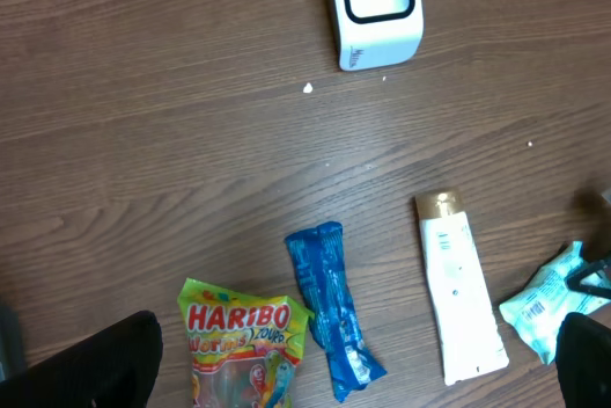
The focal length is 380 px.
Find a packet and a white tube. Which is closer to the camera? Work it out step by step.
Packet: pixel (244, 327), depth ≈ 36.3 cm
White tube: pixel (473, 351), depth ≈ 41.3 cm
Compare the depths: 36.3 < 41.3
Closer to the camera: packet
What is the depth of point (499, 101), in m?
0.46
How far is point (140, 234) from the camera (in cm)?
39.1
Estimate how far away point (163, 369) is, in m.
0.39
